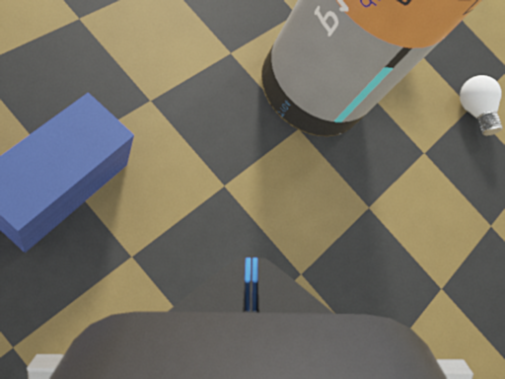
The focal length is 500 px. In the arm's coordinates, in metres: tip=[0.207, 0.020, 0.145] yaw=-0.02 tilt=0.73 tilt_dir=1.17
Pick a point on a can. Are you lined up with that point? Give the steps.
Can: pixel (350, 56)
Going straight down, the gripper lands at: (200, 308)
Gap right in the picture ≈ 0.048 m
Gap up in the picture ≈ 0.102 m
Picture right, in the arm's axes = (cos(yaw), sin(yaw)) = (cos(-0.02), sin(-0.02)) = (1.000, -0.020)
Picture up, in the arm's axes = (-sin(yaw), cos(yaw)) = (0.020, 1.000)
Move = gap right × picture right + gap up × picture up = 0.048 × (1.000, -0.020) + 0.102 × (0.020, 1.000) = (0.050, 0.101) m
Goal = tip + move = (0.207, 0.020) + (0.050, 0.101) = (0.257, 0.121) m
Distance to move = √(0.050² + 0.101²) = 0.113 m
Lined up (within 0.02 m)? 0.113 ≥ 0.02, so no
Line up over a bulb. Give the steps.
Bulb: pixel (482, 103)
Going straight down, the gripper lands at: (200, 308)
Gap right in the picture ≈ 0.171 m
Gap up in the picture ≈ 0.135 m
Picture right, in the arm's axes = (cos(yaw), sin(yaw)) = (cos(-0.02), sin(-0.02)) = (1.000, -0.020)
Picture up, in the arm's axes = (-sin(yaw), cos(yaw)) = (0.020, 1.000)
Move = gap right × picture right + gap up × picture up = 0.171 × (1.000, -0.020) + 0.135 × (0.020, 1.000) = (0.174, 0.132) m
Goal = tip + move = (0.207, 0.020) + (0.174, 0.132) = (0.381, 0.152) m
Distance to move = √(0.174² + 0.132²) = 0.218 m
Lined up already (within 0.02 m)? 0.218 ≥ 0.02, so no
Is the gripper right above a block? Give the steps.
Block: pixel (59, 169)
Going straight down, the gripper lands at: (200, 308)
Gap right in the picture ≈ -0.067 m
Gap up in the picture ≈ 0.046 m
Picture right, in the arm's axes = (cos(yaw), sin(yaw)) = (cos(-0.02), sin(-0.02)) = (1.000, -0.020)
Picture up, in the arm's axes = (-sin(yaw), cos(yaw)) = (0.020, 1.000)
Move = gap right × picture right + gap up × picture up = -0.067 × (1.000, -0.020) + 0.046 × (0.020, 1.000) = (-0.066, 0.047) m
Goal = tip + move = (0.207, 0.020) + (-0.066, 0.047) = (0.141, 0.067) m
Distance to move = √((-0.066)² + 0.047²) = 0.081 m
Lined up (within 0.02 m)? 0.081 ≥ 0.02, so no
